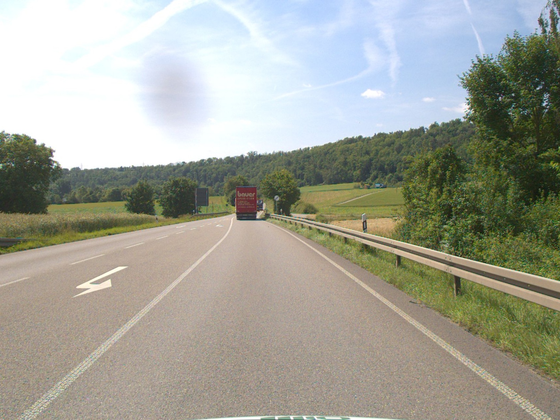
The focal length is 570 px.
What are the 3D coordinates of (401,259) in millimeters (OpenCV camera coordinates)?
(2875, 1109, 13378)

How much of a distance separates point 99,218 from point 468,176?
25.3m

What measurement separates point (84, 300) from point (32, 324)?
6.10ft

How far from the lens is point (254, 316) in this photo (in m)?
8.15

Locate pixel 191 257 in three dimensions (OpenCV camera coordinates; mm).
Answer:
(-2679, 1370, 17055)

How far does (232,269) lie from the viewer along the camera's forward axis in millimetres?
14009

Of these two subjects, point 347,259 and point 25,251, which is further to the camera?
point 25,251

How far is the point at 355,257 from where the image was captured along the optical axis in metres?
16.5

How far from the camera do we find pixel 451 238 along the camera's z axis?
20342 mm

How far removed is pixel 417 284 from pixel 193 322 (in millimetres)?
4680

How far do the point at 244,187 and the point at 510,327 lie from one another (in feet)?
202

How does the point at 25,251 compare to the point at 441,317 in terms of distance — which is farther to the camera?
the point at 25,251

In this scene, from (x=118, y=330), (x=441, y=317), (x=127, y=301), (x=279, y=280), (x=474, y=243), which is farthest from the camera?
(x=474, y=243)

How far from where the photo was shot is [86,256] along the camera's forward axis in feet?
59.4

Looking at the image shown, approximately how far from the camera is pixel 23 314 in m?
8.11

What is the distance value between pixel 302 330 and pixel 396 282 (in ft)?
15.9

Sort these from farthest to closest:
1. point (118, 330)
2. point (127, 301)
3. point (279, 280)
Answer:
1. point (279, 280)
2. point (127, 301)
3. point (118, 330)

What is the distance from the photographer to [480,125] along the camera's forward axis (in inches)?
1040

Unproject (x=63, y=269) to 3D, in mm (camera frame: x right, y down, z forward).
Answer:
(-5474, 1429, 14263)

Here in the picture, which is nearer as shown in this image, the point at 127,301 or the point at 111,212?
the point at 127,301

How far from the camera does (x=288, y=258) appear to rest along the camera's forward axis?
1691cm

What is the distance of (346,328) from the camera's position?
24.0 ft

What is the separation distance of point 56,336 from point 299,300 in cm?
401
